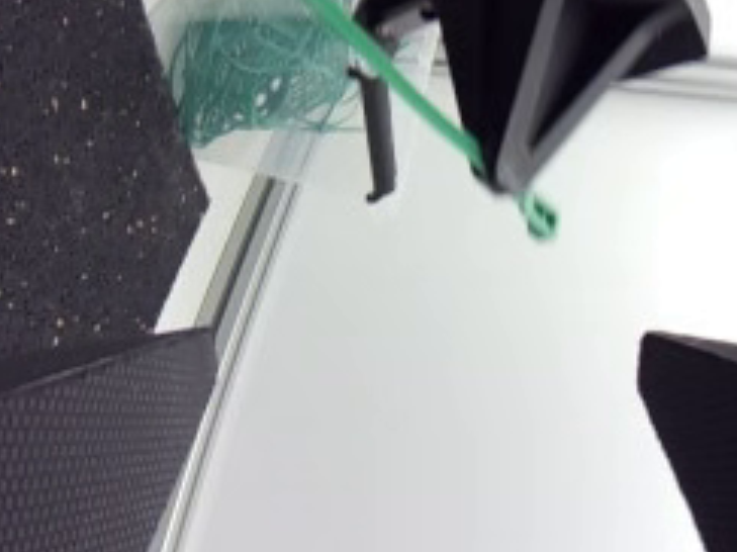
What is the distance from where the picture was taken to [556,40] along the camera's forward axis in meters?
0.157

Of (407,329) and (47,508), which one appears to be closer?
(47,508)

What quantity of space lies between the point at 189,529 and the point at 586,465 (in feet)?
1.075

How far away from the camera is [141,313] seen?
1.576 feet

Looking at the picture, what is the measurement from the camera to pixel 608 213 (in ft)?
2.270

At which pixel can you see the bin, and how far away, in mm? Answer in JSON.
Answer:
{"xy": [262, 19], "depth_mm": 434}

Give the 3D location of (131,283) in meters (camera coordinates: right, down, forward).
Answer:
(-0.165, 0.009, 0.465)

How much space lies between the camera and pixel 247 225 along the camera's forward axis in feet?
2.209

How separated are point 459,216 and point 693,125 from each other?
32.3 centimetres

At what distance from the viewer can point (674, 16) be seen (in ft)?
0.536

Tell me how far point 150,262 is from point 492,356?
30.6 cm

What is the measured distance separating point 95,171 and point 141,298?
111 mm

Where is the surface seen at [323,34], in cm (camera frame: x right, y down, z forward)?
(-3.1, -15.4, 42.5)

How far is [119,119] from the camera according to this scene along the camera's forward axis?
422 mm

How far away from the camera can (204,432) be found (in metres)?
0.562

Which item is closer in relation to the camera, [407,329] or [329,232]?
[407,329]

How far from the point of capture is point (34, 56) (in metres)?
0.327

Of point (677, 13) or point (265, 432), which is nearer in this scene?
point (677, 13)
